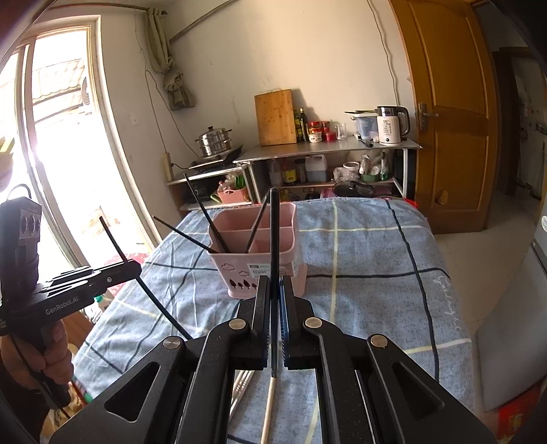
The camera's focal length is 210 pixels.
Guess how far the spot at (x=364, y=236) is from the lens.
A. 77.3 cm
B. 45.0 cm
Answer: B
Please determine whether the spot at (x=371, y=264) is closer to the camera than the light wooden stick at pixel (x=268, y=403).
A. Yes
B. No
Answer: B
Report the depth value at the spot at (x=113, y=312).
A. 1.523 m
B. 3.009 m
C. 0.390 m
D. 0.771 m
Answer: C
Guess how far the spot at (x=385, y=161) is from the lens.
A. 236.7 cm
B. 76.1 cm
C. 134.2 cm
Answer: C
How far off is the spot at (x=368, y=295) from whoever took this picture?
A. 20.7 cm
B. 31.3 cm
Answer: B
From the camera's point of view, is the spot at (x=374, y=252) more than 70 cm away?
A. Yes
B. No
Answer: B
